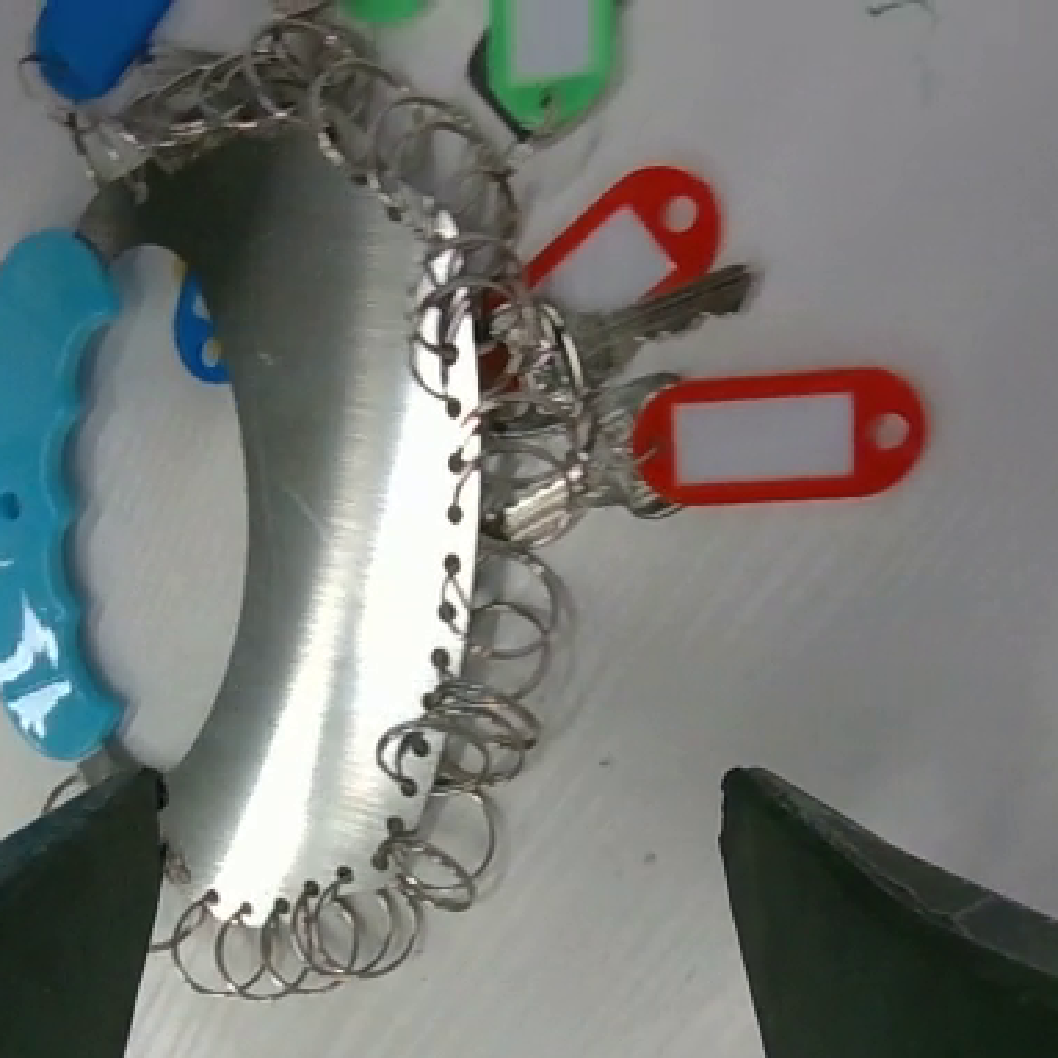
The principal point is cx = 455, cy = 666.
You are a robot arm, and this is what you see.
Using the camera axes x right, y down, z forward, what are the x, y, z coordinates of the red tag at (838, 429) in cm?

(6.5, -4.0, 18.2)

Tell me the x, y and z of the green-tagged key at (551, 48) as seen from the camera, in cm, with x right, y down, z forward.

(1.7, -10.8, 18.7)

